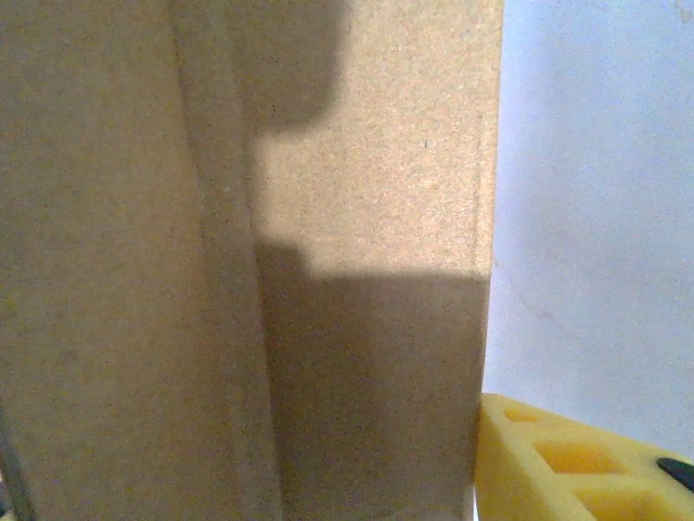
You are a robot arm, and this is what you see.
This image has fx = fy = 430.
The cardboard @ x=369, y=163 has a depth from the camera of 7.0 cm.
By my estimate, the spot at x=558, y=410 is 26.2 cm from the camera.
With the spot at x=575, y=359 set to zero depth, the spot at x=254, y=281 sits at -17.5 cm.
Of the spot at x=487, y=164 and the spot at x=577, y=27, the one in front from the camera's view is the spot at x=487, y=164.
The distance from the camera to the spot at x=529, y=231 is 27.4 cm.
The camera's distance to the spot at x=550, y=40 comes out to 25.1 cm.
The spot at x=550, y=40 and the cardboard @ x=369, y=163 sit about 24.3 cm from each other.
